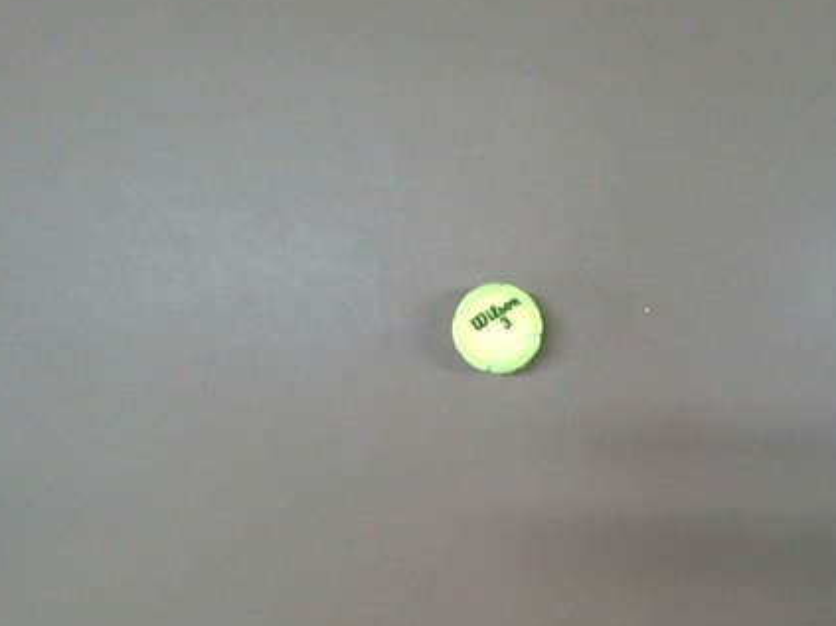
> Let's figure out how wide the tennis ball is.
7.2 centimetres
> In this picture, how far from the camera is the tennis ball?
56.7 centimetres
